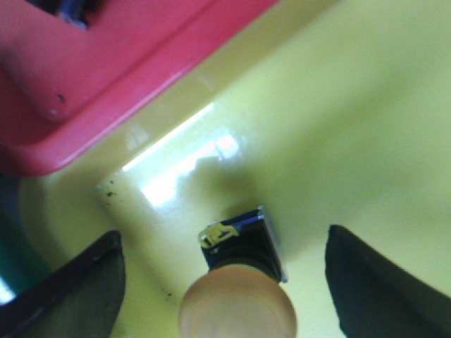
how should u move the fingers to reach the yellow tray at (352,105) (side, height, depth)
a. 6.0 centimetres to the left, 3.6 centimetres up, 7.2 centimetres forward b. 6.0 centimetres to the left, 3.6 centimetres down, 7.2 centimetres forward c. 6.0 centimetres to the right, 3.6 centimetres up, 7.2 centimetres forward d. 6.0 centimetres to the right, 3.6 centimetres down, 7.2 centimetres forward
c. 6.0 centimetres to the right, 3.6 centimetres up, 7.2 centimetres forward
